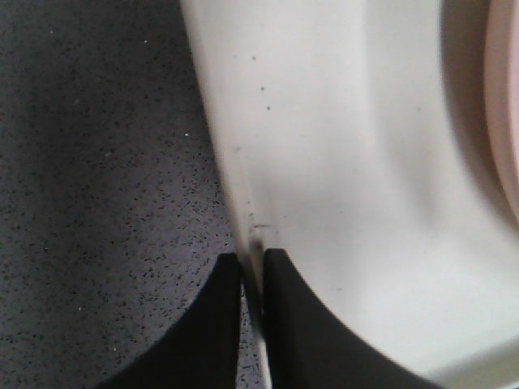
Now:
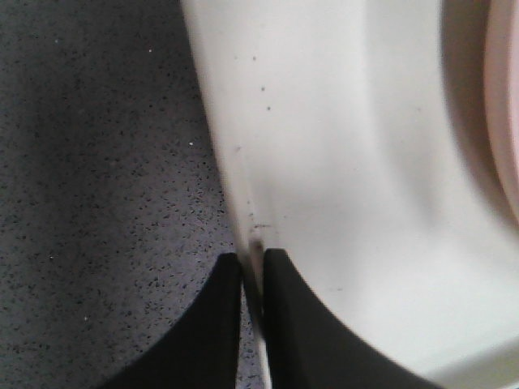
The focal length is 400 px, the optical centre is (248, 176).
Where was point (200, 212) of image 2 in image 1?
[195, 203]
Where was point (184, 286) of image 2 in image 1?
[179, 277]
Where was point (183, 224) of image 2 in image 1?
[178, 215]
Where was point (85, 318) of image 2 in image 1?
[79, 309]
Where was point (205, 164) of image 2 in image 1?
[201, 155]
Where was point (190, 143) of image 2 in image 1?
[186, 134]
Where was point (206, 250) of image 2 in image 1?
[201, 241]
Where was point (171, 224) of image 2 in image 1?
[166, 215]
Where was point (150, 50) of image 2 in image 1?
[145, 41]
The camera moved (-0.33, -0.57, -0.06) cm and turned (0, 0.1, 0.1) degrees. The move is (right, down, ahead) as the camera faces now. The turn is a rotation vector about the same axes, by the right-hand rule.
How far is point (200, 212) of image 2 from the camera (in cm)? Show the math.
Same point in image 1: (195, 203)
Lens distortion: small
With the camera's turn undone = (195, 203) rotated by (0, -0.1, -0.1) degrees = (194, 203)
Parallax in y = 203 - 212 = -9 px, too small to triangulate
Depth by eye ≈ 25.3 cm
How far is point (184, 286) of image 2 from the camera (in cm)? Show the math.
Same point in image 1: (179, 277)
Lens distortion: small
With the camera's turn undone = (179, 277) rotated by (0, -0.1, -0.1) degrees = (178, 277)
Parallax in y = 277 - 286 = -9 px, too small to triangulate
Depth by eye ≈ 24.8 cm
